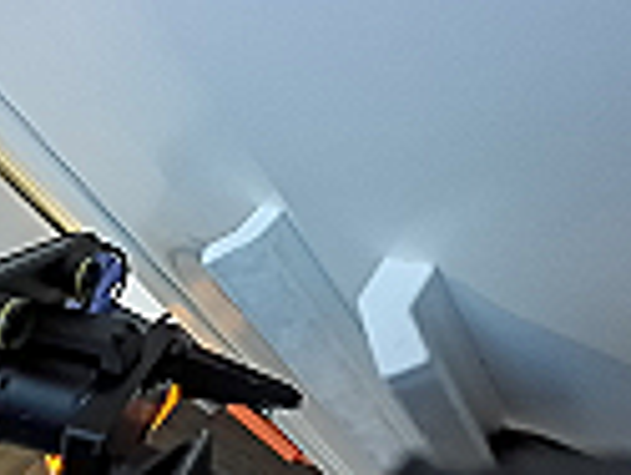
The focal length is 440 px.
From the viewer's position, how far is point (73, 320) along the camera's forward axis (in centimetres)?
20.0

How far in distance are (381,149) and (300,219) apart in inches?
2.07

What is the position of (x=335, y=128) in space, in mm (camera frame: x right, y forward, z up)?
(4, 95, 23)

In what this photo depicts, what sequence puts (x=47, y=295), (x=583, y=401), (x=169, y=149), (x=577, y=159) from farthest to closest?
(x=47, y=295) > (x=169, y=149) > (x=583, y=401) > (x=577, y=159)

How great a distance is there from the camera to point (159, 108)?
148mm

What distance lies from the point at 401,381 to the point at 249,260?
79 mm

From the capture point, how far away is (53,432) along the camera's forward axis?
7.37 inches

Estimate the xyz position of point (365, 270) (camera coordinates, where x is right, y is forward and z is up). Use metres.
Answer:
(0.015, 0.133, -0.010)

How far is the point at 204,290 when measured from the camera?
328 millimetres

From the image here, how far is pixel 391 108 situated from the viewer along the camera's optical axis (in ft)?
0.267

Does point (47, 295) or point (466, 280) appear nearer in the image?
point (466, 280)

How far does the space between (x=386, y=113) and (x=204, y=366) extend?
0.633 feet

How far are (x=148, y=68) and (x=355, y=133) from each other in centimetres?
7.7

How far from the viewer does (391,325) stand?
0.095 meters

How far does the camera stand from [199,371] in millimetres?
236

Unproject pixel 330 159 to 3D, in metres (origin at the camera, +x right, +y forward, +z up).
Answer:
(0.003, 0.104, 0.018)

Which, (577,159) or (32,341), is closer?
(577,159)

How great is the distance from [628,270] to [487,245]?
0.023 m

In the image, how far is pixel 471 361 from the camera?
11.6 cm

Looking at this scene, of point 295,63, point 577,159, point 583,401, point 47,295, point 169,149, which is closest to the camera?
point 577,159

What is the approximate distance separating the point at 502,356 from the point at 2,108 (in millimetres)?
346

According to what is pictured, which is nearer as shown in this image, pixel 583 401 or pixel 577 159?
pixel 577 159

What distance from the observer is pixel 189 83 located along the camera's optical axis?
0.122 metres
